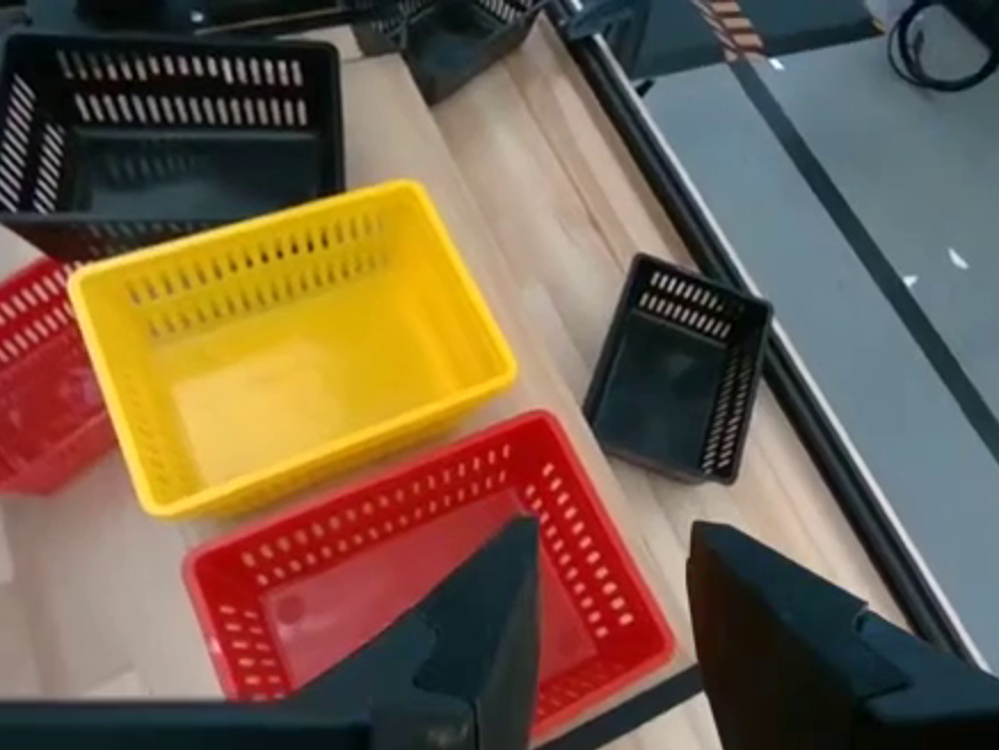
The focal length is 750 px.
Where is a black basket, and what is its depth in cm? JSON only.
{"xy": [677, 376], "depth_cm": 58.2}
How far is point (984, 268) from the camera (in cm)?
183.7
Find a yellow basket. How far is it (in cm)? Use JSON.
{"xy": [296, 344], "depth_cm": 35.8}
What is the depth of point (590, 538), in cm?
31.1
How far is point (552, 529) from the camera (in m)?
0.34
